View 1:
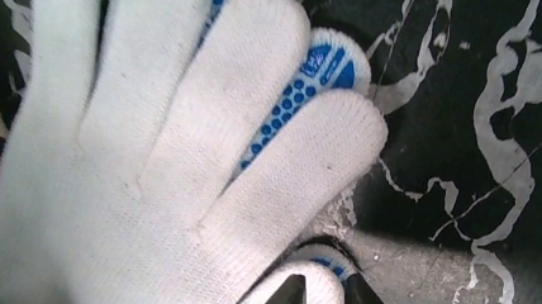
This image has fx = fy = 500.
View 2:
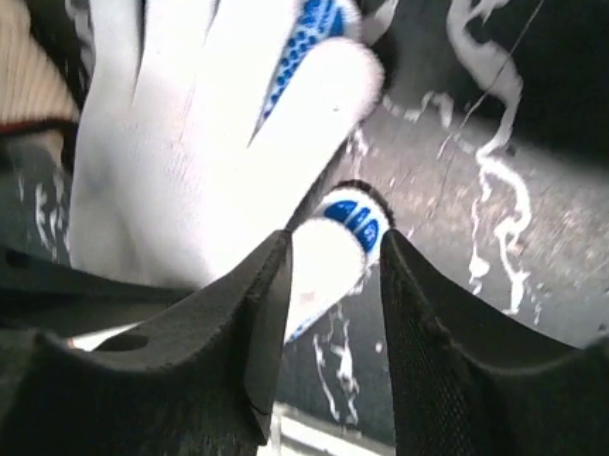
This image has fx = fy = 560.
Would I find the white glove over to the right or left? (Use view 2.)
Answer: left
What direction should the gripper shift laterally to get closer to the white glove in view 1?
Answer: left
